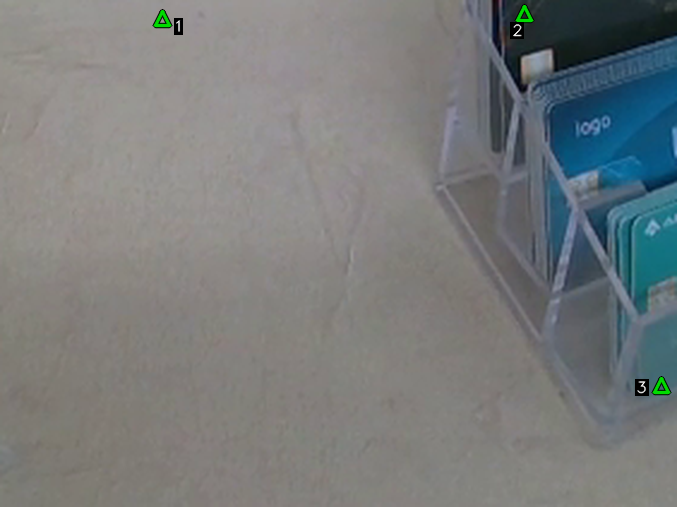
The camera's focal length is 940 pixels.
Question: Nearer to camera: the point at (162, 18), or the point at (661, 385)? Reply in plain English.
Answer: That's the point at (661, 385).

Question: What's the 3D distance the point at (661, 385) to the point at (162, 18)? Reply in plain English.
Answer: It comes to 201 millimeters.

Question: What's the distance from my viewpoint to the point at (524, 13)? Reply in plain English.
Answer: Close to 258 millimeters.

